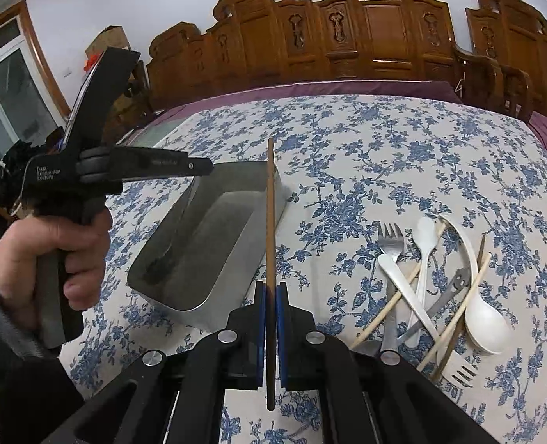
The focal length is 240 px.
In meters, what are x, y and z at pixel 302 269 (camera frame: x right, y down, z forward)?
(0.030, 0.049, 0.243)

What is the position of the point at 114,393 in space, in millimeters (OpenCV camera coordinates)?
(-46, 49, 45)

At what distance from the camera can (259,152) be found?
43.8 cm

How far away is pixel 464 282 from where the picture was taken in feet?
0.572

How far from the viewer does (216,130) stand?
23.09 inches

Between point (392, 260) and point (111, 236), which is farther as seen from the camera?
point (111, 236)

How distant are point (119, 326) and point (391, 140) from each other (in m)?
0.502

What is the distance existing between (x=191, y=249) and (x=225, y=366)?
25.5cm

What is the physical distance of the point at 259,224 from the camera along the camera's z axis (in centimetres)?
25.2

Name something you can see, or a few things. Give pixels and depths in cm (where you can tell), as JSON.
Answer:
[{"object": "purple cushion", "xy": [311, 88], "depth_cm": 99.9}, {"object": "brown chopstick", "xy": [270, 209]}, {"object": "steel tray", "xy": [178, 306]}]

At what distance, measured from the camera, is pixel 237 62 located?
1.229 meters

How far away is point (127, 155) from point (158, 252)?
17.7cm

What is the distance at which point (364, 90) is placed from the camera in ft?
2.800

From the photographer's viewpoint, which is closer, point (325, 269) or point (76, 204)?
point (76, 204)

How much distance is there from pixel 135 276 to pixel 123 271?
0.362 feet

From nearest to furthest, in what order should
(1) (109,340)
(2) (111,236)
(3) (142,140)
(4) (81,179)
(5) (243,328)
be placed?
1. (5) (243,328)
2. (4) (81,179)
3. (1) (109,340)
4. (2) (111,236)
5. (3) (142,140)

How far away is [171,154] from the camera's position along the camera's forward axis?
0.495 feet

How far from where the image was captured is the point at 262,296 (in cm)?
10.8
